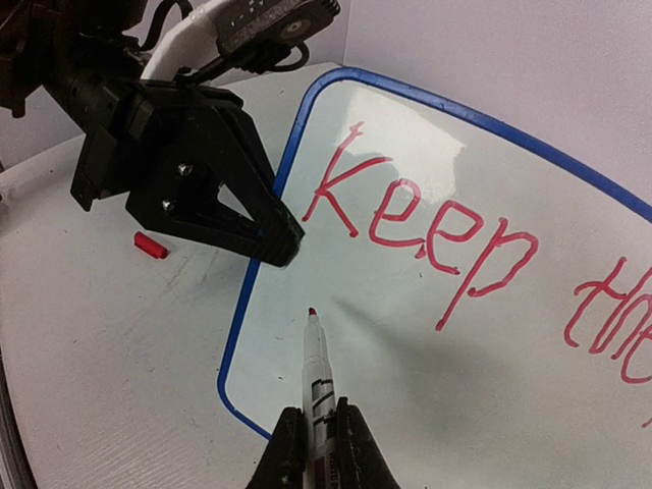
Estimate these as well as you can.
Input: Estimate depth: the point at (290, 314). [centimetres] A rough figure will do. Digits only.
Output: 17
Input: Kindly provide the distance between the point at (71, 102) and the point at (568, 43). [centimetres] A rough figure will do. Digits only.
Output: 60
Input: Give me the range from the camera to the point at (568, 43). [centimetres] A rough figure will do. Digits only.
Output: 37
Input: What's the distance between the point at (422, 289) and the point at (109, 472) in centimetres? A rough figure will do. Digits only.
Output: 24
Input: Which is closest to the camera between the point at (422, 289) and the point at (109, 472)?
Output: point at (422, 289)
